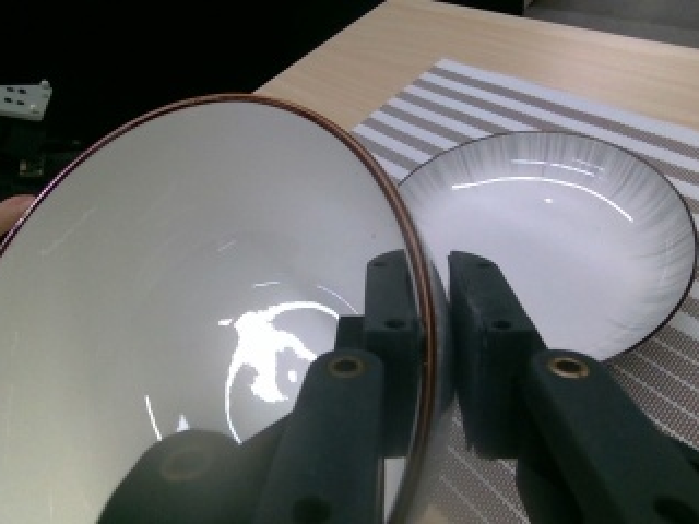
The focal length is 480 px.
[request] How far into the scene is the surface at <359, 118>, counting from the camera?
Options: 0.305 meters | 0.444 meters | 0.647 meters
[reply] 0.444 meters
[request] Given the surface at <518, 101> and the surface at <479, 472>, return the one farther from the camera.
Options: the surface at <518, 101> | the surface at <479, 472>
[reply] the surface at <518, 101>
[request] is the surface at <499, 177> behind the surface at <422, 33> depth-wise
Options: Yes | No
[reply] No
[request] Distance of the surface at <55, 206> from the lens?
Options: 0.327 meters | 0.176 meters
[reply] 0.176 meters
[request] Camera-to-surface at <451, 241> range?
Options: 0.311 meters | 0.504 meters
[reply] 0.311 meters
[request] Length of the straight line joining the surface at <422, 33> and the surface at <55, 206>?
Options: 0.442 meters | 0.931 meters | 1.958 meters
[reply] 0.442 meters
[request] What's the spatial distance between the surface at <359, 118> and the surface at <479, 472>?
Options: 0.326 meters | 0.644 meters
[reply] 0.326 meters
